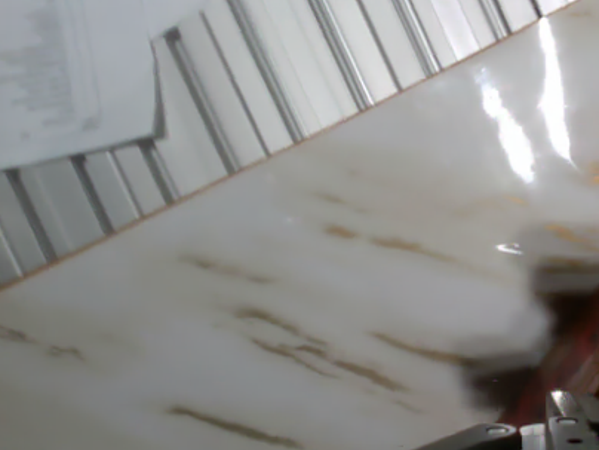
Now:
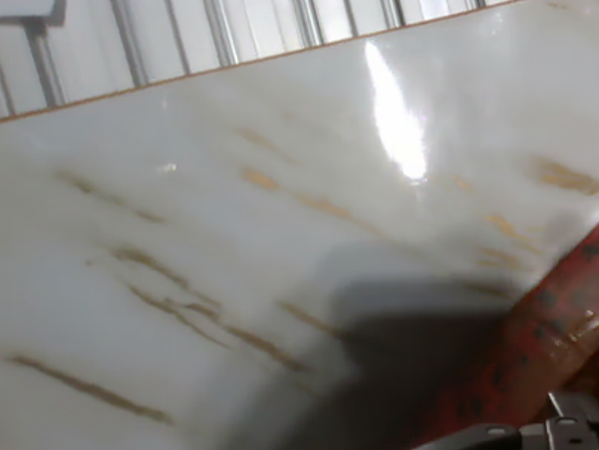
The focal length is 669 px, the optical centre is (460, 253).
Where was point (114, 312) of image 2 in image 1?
[246, 364]
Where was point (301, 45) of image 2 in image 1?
[355, 110]
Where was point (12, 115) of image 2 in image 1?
[141, 216]
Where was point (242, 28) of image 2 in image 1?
[304, 105]
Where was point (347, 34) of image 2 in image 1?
[393, 91]
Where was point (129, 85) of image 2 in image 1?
[224, 174]
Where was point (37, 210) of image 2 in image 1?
[174, 289]
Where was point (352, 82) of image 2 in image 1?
[403, 130]
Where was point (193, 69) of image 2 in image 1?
[272, 150]
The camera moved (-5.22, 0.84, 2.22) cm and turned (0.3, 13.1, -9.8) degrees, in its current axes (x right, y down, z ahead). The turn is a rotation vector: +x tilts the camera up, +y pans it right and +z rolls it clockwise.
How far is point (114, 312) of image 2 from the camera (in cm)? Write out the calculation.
Same point in image 1: (246, 364)
Lens distortion: small
With the camera's turn undone = (246, 364) rotated by (-0.3, -13.1, 9.8) degrees = (42, 324)
Disparity in x = 42 - 114 = -72 px
Pixels from centre = 42 - 460 = -418 px
Depth = (focal length * move right - pixels from centre * move ahead) / disparity = (669 * (-5.22) - (-418) * 2.22) / (-72) = (-3492.18 - (-927.96)) / (-72) = -2564.22 / (-72) = 35.6 cm
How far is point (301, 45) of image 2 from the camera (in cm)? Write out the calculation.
Same point in image 1: (355, 110)
Lens distortion: small
With the camera's turn undone = (355, 110) rotated by (-0.3, -13.1, 9.8) degrees = (219, 75)
Disparity in x = 219 - 301 = -82 px
Pixels from centre = 219 - 460 = -241 px
Depth = (focal length * move right - pixels from centre * move ahead) / disparity = (669 * (-5.22) - (-241) * 2.22) / (-82) = (-3492.18 - (-535.02)) / (-82) = -2957.16 / (-82) = 36.1 cm
